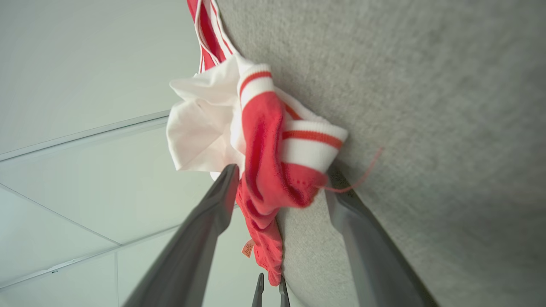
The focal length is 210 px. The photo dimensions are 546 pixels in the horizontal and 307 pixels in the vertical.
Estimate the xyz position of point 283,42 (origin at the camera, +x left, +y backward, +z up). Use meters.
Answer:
(-0.004, -0.083, 0.043)

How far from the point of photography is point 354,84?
0.063 metres

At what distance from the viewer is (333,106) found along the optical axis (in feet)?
0.244

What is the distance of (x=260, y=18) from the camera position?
0.091 m

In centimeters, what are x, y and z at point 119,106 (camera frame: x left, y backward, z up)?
(46.2, -62.1, 13.9)

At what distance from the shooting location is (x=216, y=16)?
13.2cm

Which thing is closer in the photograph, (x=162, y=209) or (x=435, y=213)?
(x=435, y=213)

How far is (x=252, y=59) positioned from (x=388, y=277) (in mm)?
110

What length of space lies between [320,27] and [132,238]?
1332 mm

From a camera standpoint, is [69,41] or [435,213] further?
[69,41]

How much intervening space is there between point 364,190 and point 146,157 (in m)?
0.837

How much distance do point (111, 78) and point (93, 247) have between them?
87.9 cm

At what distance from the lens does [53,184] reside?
66.1cm

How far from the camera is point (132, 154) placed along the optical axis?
0.722 meters

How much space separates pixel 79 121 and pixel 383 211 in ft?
2.602

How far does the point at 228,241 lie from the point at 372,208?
47.25 inches

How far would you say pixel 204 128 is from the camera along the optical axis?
13.1 cm

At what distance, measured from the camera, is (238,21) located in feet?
0.366

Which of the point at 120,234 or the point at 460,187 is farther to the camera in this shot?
the point at 120,234

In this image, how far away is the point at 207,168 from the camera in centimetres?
14.5

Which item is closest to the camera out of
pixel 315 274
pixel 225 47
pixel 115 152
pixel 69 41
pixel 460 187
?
pixel 460 187

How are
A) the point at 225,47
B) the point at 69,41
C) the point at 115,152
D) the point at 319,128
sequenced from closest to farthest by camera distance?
1. the point at 319,128
2. the point at 225,47
3. the point at 69,41
4. the point at 115,152

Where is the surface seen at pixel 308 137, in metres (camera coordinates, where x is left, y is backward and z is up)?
(-0.013, -0.074, 0.005)
